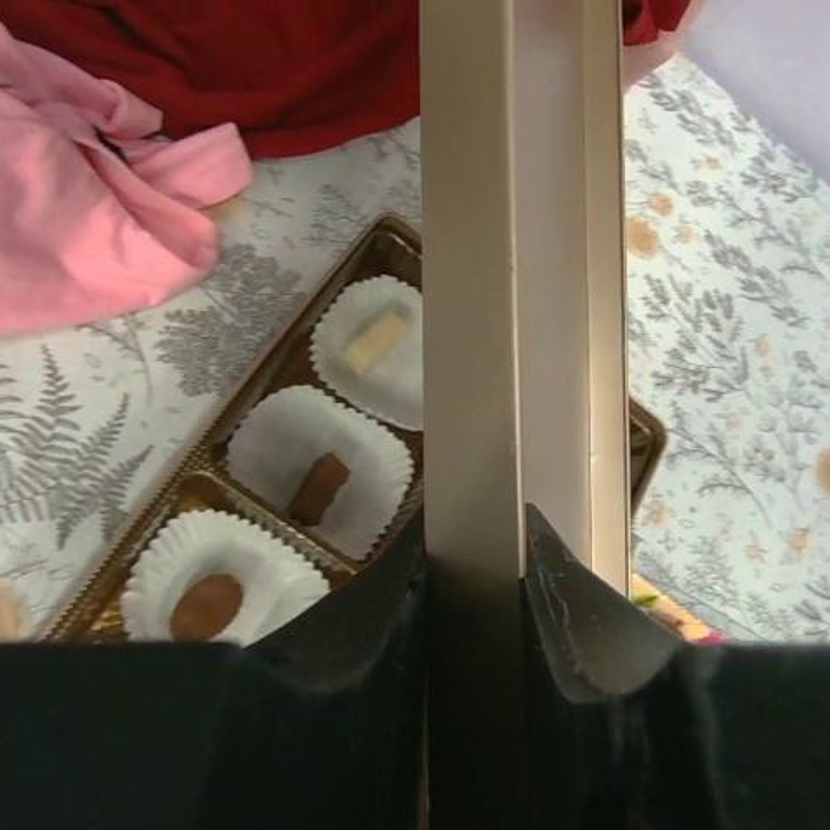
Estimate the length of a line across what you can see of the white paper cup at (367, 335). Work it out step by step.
Actual span ≈ 7.2 cm
Opposite edges: (367, 280), (367, 412)
Span in the image = 412 − 280 = 132 px
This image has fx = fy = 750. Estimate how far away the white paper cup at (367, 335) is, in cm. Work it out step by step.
Depth = focal length × actual span / span in the image = 750 × 7.2 / 132 = 40.9 cm
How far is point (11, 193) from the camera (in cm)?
30.6
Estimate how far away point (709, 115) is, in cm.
58.4
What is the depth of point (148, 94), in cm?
37.1
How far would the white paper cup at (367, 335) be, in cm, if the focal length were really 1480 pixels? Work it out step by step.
Depth = focal length × actual span / span in the image = 1480 × 7.2 / 132 = 80.7 cm
